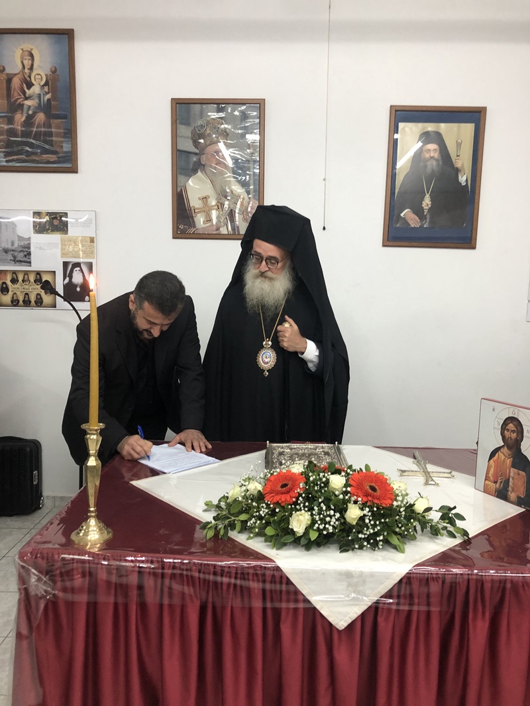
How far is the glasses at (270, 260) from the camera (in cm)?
238.0
